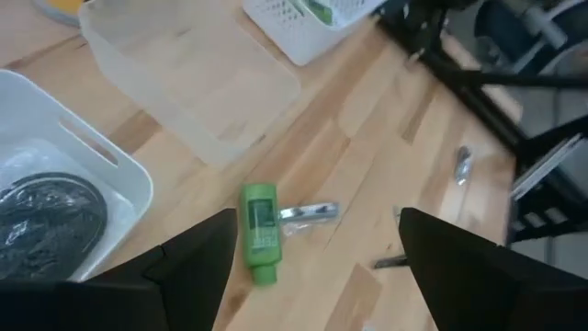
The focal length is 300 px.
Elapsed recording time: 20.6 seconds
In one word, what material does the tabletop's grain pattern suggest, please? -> Wood
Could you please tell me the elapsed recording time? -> The elapsed recording time is 20.6 seconds.
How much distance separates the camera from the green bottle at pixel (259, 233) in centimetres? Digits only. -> 28.7
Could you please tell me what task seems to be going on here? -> The gripper seems to be reaching toward small items on a table, perhaps to pick one up.
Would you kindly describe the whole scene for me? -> A dark two-fingered gripper is held above a light wooden surface, with a green bottle-shaped object and a few small metallic-looking items on it. White and translucent containers sit to the left and at the top, one of them holding something round and dark. Blurry black structures are visible on the right.
